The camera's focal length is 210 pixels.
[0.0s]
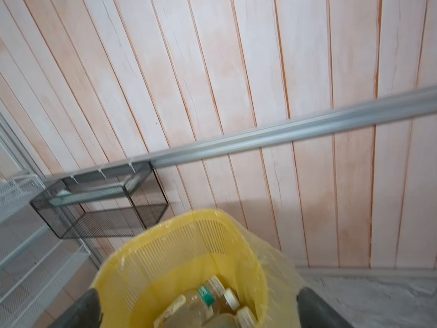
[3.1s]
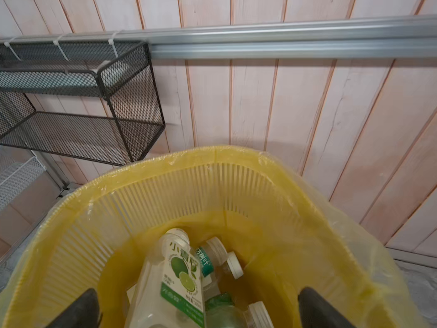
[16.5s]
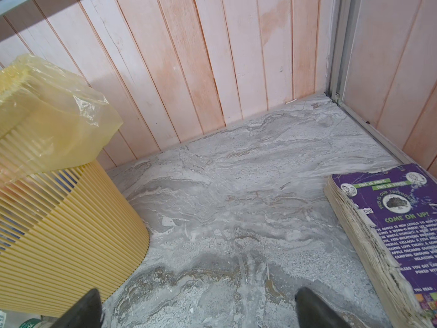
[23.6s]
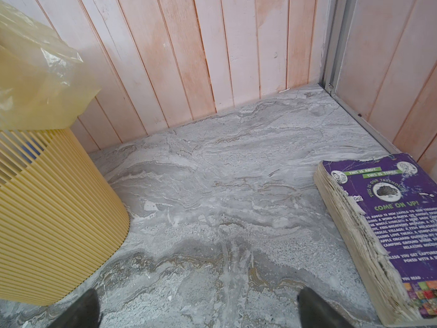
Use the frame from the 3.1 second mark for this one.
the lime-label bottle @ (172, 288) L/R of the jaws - left
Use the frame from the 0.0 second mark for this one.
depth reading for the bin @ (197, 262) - 44.7 centimetres
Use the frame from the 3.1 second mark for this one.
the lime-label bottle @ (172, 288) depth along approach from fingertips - 8.2 centimetres
